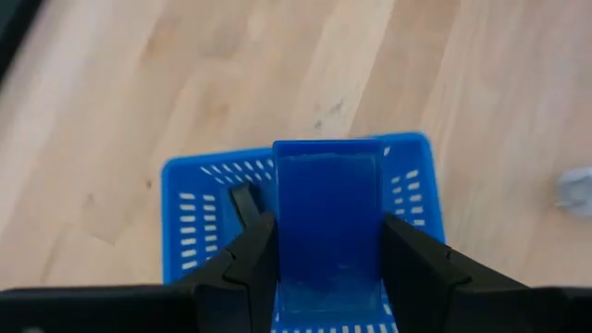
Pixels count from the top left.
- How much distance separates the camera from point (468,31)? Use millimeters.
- About 233 millimeters.
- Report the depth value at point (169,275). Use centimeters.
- That's 16.6 centimeters.
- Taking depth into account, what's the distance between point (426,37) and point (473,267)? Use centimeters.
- Approximately 22.1 centimeters.
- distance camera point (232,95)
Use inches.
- Depth: 9.7 inches.
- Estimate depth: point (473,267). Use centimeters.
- 6.6 centimeters or so.
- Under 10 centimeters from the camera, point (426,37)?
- no
